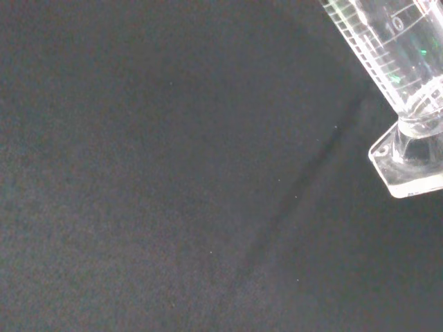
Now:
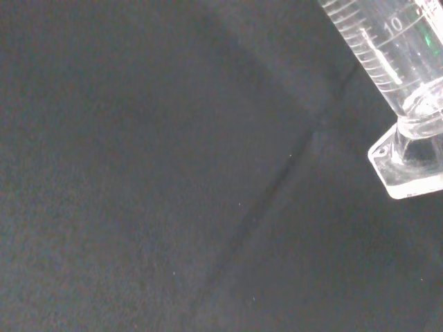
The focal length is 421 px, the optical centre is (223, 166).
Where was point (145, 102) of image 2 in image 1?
[174, 75]
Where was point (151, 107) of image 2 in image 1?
[181, 80]
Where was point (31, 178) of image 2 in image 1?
[63, 155]
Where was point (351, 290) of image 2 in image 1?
[406, 273]
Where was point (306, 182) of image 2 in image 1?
[354, 156]
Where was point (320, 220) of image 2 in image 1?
[370, 198]
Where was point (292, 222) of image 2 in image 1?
[338, 199]
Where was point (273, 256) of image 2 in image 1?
[318, 235]
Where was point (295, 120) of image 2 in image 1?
[340, 88]
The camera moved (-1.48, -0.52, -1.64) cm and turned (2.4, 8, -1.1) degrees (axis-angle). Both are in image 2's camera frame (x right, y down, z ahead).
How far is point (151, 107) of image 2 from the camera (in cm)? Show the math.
Match in image 1: (181, 80)
Lens distortion: small
With the camera's turn undone = (181, 80) rotated by (-2.4, -8, 1.1) degrees = (122, 95)
Parallax in x = 122 - 151 = -29 px
Pixels from centre = 122 - 223 = -101 px
Depth = (focal length · move right - pixels from centre · move ahead) / parallax = (421 · (-1.48) - (-101) · (-1.64)) / (-29) = (-623.08 - 165.64) / (-29) = -788.72 / (-29) = 27.2 cm
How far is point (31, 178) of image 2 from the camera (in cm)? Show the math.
Match in image 1: (63, 155)
Lens distortion: small
With the camera's turn undone = (63, 155) rotated by (-2.4, -8, 1.1) degrees = (-8, 169)
Parallax in x = -8 - 31 = -39 px
Pixels from centre = -8 - 223 = -231 px
Depth = (focal length · move right - pixels from centre · move ahead) / parallax = (421 · (-1.48) - (-231) · (-1.64)) / (-39) = (-623.08 - 378.84) / (-39) = -1001.92 / (-39) = 25.7 cm
